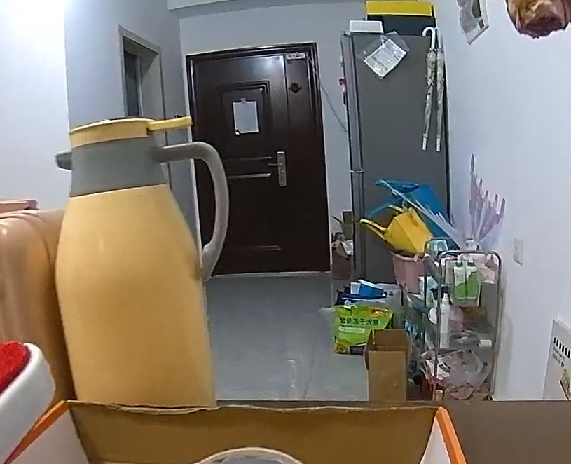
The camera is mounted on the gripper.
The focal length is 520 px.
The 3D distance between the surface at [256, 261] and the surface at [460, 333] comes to 285.7 cm.
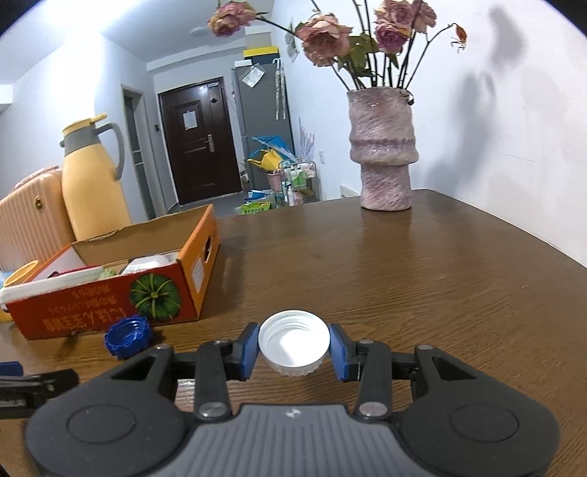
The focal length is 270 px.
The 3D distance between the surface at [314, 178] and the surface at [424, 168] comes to 136.3 cm.
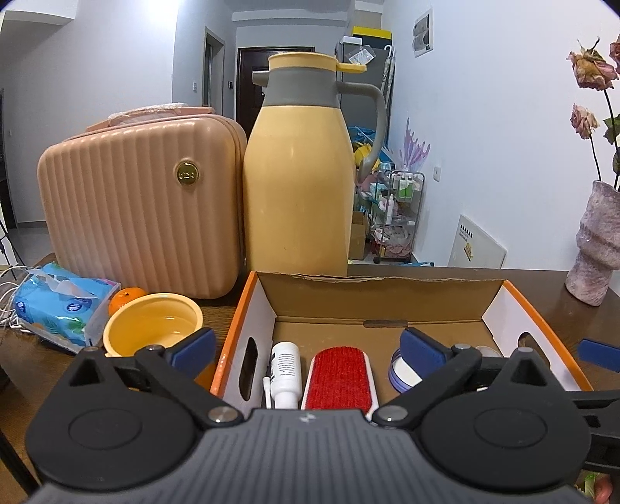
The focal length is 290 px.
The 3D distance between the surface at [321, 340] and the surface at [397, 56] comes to 280.0 cm.
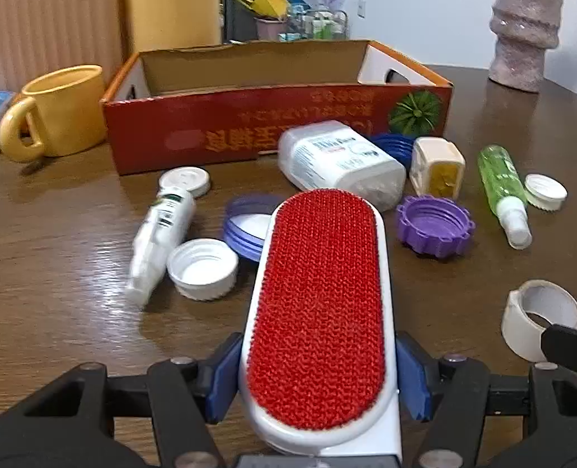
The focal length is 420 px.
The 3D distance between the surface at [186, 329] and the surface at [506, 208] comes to 23.5 cm.
